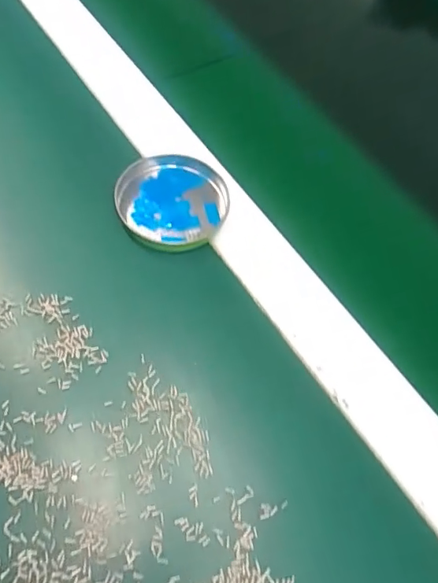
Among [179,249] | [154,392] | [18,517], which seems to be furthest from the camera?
[179,249]

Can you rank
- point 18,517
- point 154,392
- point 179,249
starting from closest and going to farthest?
1. point 18,517
2. point 154,392
3. point 179,249

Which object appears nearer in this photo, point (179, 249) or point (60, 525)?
point (60, 525)

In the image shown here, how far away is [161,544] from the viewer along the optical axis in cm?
22.2

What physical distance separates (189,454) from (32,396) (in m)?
0.08

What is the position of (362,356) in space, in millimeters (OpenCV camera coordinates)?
(75, 34, 274)

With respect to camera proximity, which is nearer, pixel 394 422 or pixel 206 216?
pixel 394 422

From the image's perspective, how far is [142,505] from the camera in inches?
8.99

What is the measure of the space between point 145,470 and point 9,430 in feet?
0.21

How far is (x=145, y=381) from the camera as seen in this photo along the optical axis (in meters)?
0.25

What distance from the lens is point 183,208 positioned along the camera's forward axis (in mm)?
306

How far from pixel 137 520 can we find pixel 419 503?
0.13 m

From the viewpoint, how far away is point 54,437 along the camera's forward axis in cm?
23.6

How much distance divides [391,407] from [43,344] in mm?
178

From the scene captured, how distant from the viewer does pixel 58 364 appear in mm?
252

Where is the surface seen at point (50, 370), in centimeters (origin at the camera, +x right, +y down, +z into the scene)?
(-8.4, 3.9, 25.0)

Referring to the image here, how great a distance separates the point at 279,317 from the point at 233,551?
0.12m

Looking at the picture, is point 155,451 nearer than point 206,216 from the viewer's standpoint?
Yes

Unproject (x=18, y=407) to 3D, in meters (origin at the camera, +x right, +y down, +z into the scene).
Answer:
(-0.096, 0.054, 0.240)

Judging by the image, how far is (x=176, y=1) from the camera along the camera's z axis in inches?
53.10

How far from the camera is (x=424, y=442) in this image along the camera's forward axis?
10.22 inches

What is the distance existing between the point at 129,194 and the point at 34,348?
10.8cm

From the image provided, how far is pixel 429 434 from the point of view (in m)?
0.26
